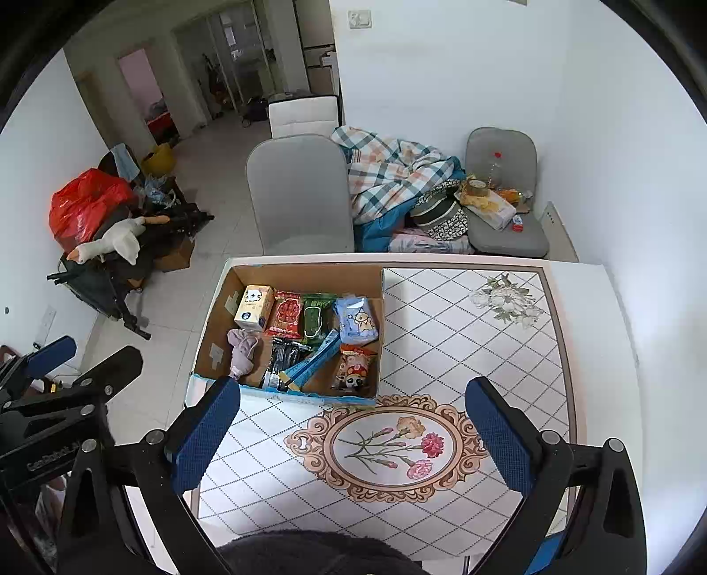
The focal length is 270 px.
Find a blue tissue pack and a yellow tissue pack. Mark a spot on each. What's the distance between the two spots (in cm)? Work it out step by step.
Blue tissue pack: pixel (355, 320), depth: about 51.3 cm
Yellow tissue pack: pixel (256, 301), depth: about 55.2 cm
Difference across the image: about 21.2 cm
Depth difference = 55.2 - 51.3 = 3.9 cm
Straight-line distance = sqrt(difference across the image^2 + depth difference^2) = sqrt(21.2^2 + 3.9^2) = 21.6 cm
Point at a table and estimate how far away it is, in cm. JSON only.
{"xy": [441, 354], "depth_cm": 51.0}
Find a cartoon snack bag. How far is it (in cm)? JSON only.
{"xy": [353, 367], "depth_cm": 46.6}
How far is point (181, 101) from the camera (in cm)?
278.8
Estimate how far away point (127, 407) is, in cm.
117.8
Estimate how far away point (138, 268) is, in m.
1.456
